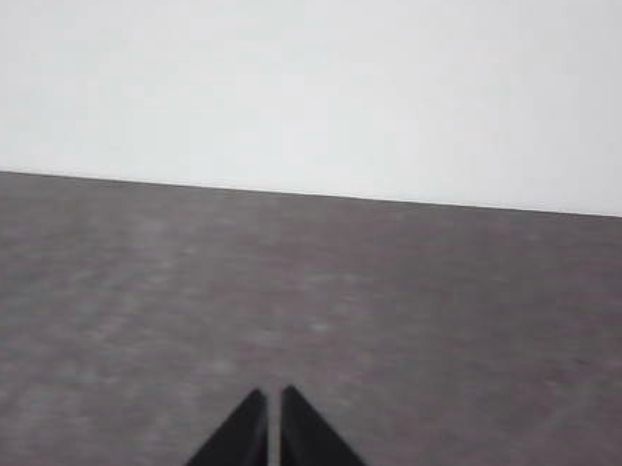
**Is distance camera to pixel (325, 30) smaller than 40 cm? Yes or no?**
No.

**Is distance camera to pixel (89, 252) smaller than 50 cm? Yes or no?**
No.

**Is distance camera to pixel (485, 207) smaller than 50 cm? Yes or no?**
No.

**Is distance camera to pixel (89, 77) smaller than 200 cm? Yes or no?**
Yes.

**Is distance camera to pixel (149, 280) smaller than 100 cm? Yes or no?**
Yes.

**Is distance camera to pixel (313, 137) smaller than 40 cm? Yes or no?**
No.

